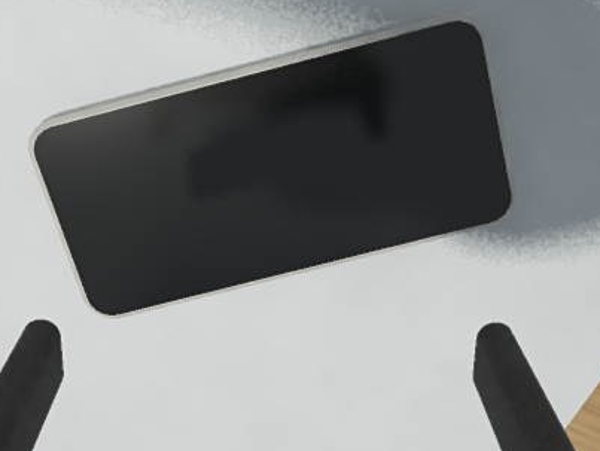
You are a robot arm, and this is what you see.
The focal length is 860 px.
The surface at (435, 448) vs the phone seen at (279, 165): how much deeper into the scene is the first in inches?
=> roughly 1.9 inches
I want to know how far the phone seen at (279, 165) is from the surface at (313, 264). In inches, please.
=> roughly 1.4 inches
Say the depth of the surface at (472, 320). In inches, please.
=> roughly 11.6 inches
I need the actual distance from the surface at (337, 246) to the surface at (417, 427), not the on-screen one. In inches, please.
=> roughly 3.1 inches
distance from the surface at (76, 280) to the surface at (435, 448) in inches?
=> roughly 5.5 inches
